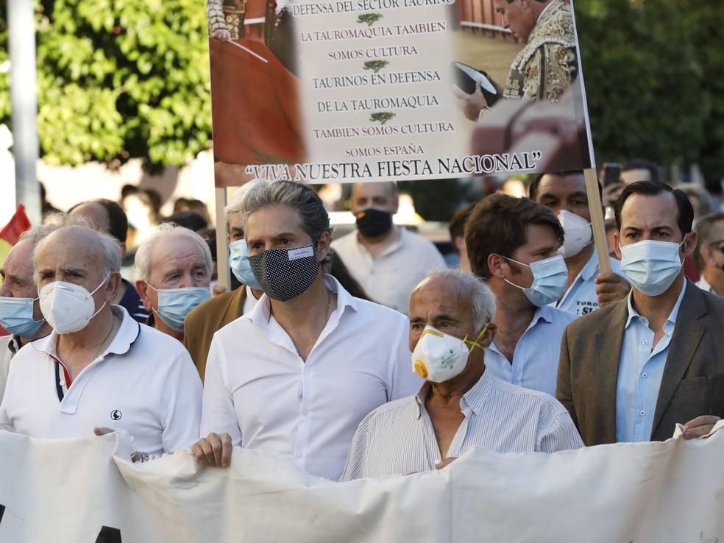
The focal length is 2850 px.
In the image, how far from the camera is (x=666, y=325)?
30.1 ft

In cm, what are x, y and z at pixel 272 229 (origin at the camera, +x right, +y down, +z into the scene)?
(-28, -13, 895)

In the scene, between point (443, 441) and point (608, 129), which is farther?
point (608, 129)

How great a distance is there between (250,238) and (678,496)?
1938mm

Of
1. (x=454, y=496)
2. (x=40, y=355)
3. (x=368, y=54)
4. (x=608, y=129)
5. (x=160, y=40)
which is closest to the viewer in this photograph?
(x=454, y=496)

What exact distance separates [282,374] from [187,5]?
18.1 meters

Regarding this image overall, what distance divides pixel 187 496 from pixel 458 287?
1.16 meters

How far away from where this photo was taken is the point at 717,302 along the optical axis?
29.5 ft

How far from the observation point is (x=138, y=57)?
27086mm

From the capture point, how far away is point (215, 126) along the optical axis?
11.8 metres

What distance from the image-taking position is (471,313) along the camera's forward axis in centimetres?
854

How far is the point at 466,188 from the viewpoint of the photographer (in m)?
50.7

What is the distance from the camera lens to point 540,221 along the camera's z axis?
10898mm

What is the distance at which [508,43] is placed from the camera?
36.7ft

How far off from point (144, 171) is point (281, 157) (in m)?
18.8

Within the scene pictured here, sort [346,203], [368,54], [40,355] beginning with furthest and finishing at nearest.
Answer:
[346,203] → [368,54] → [40,355]

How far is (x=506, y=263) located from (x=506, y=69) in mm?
859

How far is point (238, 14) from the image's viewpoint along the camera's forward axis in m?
11.8

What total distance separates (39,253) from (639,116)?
136 ft

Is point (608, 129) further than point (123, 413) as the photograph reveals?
Yes

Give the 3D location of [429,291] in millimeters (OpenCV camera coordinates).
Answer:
(204, 61, 8628)

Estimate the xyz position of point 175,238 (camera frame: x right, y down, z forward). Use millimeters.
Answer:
(-790, -139, 12070)

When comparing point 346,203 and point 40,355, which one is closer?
point 40,355
